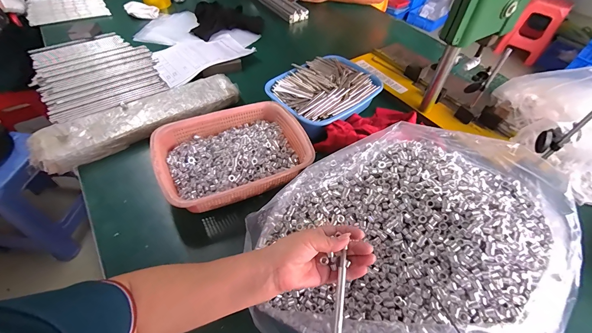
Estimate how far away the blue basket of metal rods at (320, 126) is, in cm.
73.0
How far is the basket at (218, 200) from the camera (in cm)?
57.4
